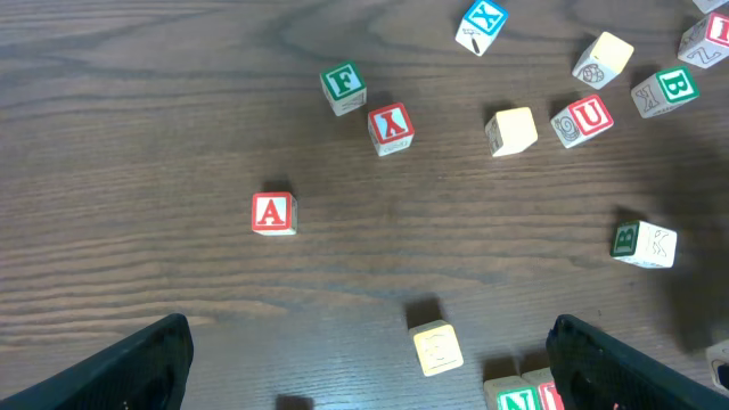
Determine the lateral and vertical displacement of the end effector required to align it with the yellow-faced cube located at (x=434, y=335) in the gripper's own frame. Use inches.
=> Right by 2.0 inches, then down by 5.2 inches
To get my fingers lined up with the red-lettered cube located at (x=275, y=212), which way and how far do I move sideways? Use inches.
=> Left by 2.8 inches
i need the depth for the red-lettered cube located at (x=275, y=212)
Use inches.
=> 11.2 inches
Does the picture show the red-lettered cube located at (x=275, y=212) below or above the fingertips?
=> Above
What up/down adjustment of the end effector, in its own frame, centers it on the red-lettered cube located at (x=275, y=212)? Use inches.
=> Down by 2.3 inches
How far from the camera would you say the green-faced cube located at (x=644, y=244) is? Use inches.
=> 11.2 inches
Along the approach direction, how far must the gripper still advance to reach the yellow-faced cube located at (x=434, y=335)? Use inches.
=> 5.1 inches
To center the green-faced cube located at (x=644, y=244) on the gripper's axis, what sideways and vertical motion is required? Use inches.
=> Right by 8.5 inches, then down by 3.2 inches
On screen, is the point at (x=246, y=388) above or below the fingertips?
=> Below
